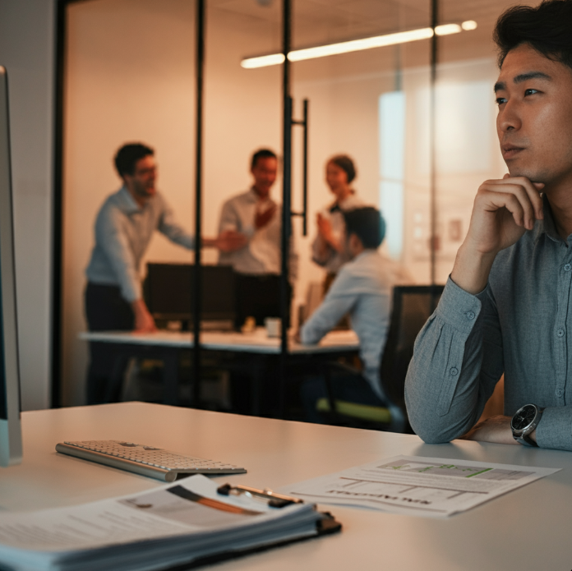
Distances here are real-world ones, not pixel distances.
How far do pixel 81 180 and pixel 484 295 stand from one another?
3.94m

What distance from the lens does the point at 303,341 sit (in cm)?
392

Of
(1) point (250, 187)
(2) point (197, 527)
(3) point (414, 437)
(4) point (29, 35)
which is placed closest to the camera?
(2) point (197, 527)

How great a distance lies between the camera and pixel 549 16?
161 cm

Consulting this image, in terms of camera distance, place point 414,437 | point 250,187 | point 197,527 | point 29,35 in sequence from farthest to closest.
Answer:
1. point 29,35
2. point 250,187
3. point 414,437
4. point 197,527

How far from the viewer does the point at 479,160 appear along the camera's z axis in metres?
3.40

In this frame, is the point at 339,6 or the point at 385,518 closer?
the point at 385,518

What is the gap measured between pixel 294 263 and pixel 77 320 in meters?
1.84

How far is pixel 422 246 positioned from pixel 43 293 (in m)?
2.75

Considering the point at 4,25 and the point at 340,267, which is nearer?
the point at 340,267

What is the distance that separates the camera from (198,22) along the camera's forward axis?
4465 millimetres

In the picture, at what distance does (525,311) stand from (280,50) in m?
2.86

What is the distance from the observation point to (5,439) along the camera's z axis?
892mm

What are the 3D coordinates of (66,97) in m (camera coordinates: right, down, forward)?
(-1.48, -1.27, 5.07)

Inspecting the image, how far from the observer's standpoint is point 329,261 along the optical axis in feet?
12.6

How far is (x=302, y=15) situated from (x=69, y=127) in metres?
1.90

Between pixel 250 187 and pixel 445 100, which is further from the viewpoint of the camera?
pixel 250 187

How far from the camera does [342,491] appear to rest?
0.97 m

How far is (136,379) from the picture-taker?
4.72 m

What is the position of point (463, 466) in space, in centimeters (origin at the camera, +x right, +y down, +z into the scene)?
(27, 27, 114)

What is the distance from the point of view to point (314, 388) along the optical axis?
3.92 m

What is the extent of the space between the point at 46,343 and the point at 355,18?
2.92 meters

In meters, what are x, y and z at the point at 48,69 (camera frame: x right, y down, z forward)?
(-1.59, -1.45, 5.06)
